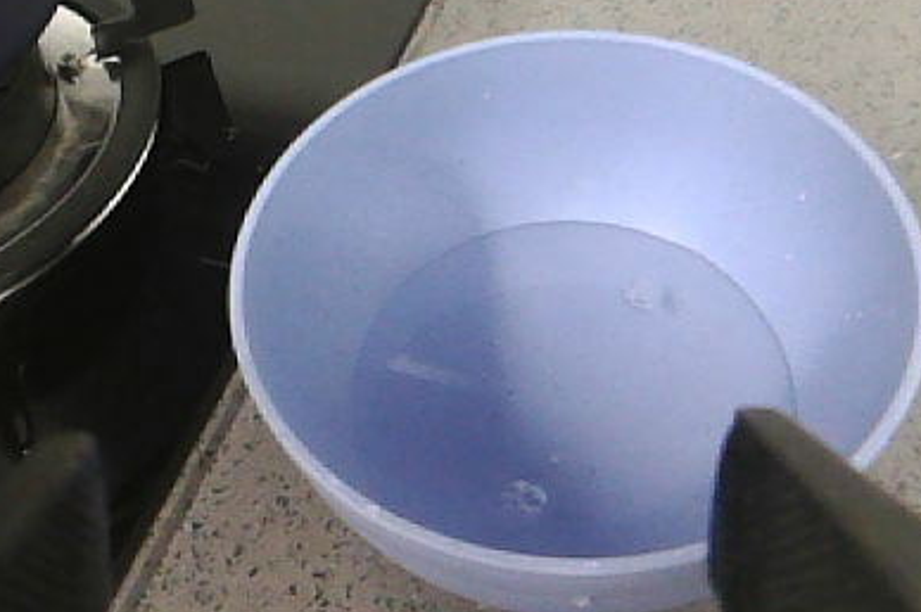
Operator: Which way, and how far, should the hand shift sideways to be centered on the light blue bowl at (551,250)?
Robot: right by 41 mm
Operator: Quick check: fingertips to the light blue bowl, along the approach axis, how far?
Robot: 201 mm
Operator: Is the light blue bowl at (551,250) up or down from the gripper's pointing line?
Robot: down
